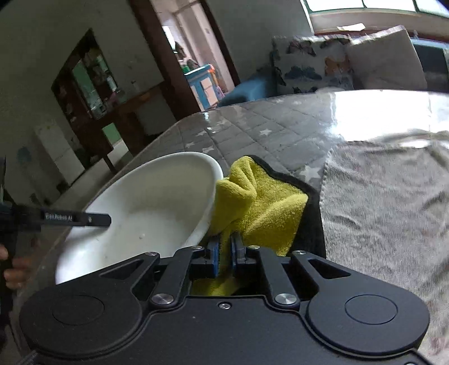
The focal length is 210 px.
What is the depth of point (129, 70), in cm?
211.2
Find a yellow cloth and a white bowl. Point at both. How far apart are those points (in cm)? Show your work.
Yellow cloth: pixel (258, 205), depth ≈ 14.9 cm
White bowl: pixel (159, 207), depth ≈ 25.4 cm
Offset in the image plane ≈ 10.6 cm
Depth offset = 25.4 - 14.9 = 10.5 cm
Total distance = √(offset in the image plane² + depth offset²) = √(10.6² + 10.5²) = 14.9 cm
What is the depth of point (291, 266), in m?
0.082
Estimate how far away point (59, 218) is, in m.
0.172
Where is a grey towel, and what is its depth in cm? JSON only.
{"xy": [384, 199], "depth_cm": 14.8}
